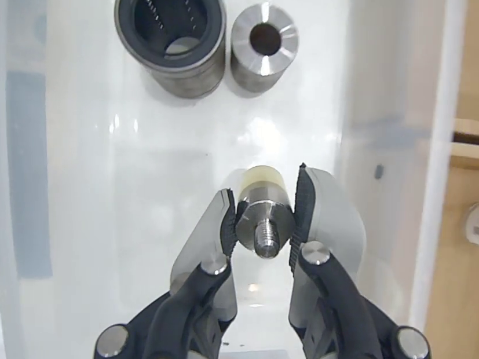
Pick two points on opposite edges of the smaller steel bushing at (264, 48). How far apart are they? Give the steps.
Real size ≈ 3.7 cm
Edge pixels: (231, 48), (297, 48)
Size in the image = 297 − 231 = 66 px
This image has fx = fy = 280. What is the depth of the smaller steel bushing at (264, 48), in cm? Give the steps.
Depth = focal length × real size ÷ size in the image = 280 × 3.7 ÷ 66 = 15.7 cm
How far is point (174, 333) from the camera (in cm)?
6.7
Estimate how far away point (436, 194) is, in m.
0.132
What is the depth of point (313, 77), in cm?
21.2
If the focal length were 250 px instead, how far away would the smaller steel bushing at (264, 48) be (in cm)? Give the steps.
Depth = focal length × real size ÷ size in the image = 250 × 3.7 ÷ 66 = 14.0 cm
